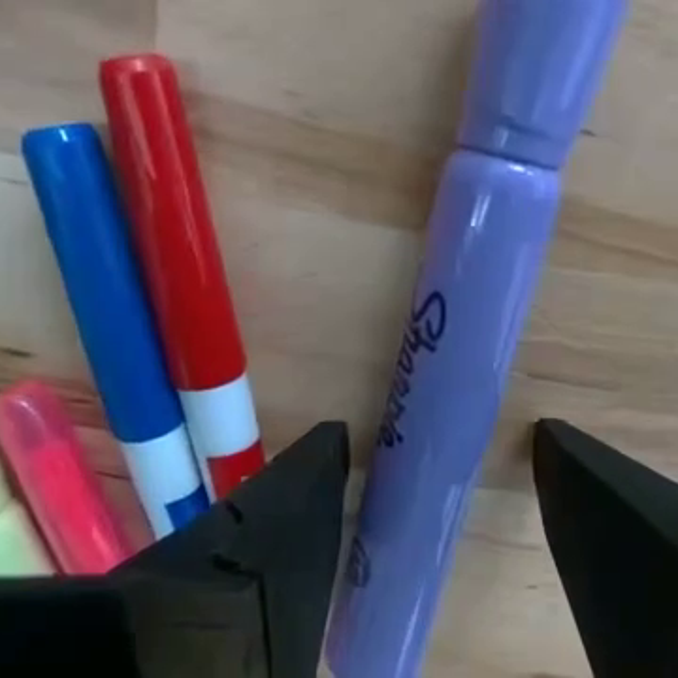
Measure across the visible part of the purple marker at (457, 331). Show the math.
Physical size ≈ 1.7 cm
Edge pixels: (408, 316), (515, 349)
Apparent size = √((515 − 408)² + (349 − 316)²) = 112 px
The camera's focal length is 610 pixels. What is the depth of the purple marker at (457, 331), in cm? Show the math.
Distance from the camera = focal length × physical size / apparent size = 610 × 1.7 / 112 = 9.3 cm
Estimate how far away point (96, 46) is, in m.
0.087
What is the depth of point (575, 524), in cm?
8.7
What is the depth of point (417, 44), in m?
0.089
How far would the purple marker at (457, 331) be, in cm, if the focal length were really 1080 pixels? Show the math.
Distance from the camera = focal length × physical size / apparent size = 1080 × 1.7 / 112 = 16.4 cm
